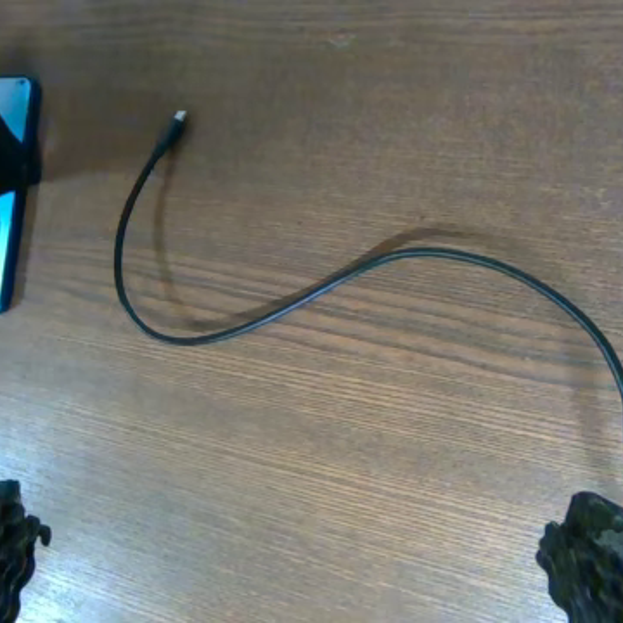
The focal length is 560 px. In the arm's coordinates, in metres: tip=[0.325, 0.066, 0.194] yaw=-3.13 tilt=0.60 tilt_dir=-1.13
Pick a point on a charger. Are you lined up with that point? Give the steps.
Charger: pixel (431, 255)
Spot straight below the gripper: (408, 418)
Gap right in the image ≈ 0.014 m
Gap up in the image ≈ 0.084 m
Image right, in the arm's axes = (cos(yaw), sin(yaw)) = (cos(-3.13), sin(-3.13)) = (-1.000, -0.012)
Image up, in the arm's axes = (-sin(yaw), cos(yaw)) = (0.012, -1.000)
Move = gap right × image right + gap up × image up = 0.014 × (-1.000, -0.012) + 0.084 × (0.012, -1.000) = (-0.013, -0.084) m
Goal = tip + move = (0.325, 0.066) + (-0.013, -0.084) = (0.312, -0.018) m
Length of the move = √((-0.013)² + (-0.084)²) = 0.085 m
Lined up (within 0.02 m)? 0.085 ≥ 0.02, so no
